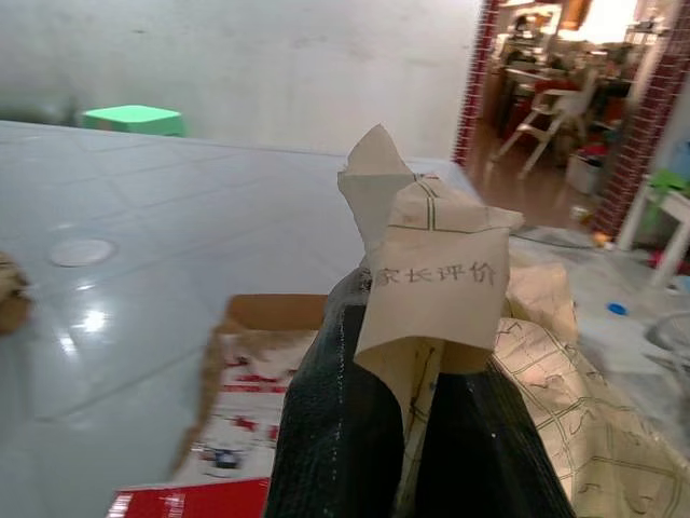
* **the spot at (232, 484) depth:** 17.2 centimetres
* **which farther the spot at (123, 177) or the spot at (410, 202):** The spot at (123, 177)
* **the spot at (100, 407) depth estimate:** 21.6 centimetres
* **distant one of the spot at (398, 218), the spot at (277, 219):** The spot at (277, 219)
* **the spot at (267, 407) camera depth:** 21.3 centimetres
* **the spot at (398, 218) → the spot at (267, 407) length:** 16.9 centimetres
